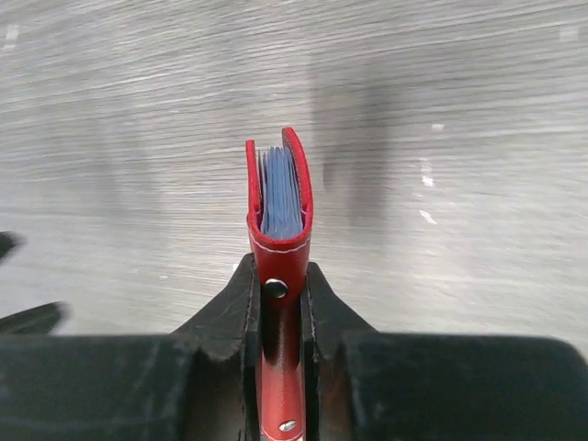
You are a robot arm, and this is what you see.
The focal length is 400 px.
What's the camera's distance to the point at (85, 32)? Use centimeters. Roughly is fine.
Approx. 26 cm

Report the depth value at the point at (520, 67). Use centimeters. Roughly is fine.
Approx. 17 cm

Range to the point at (66, 184)? Use centimeters. Roughly is fine.
Approx. 34 cm

I need the actual distance from the point at (85, 32) to the point at (565, 98), not the on-screen one. Use centimeters. Roughly is fine.
Approx. 28 cm

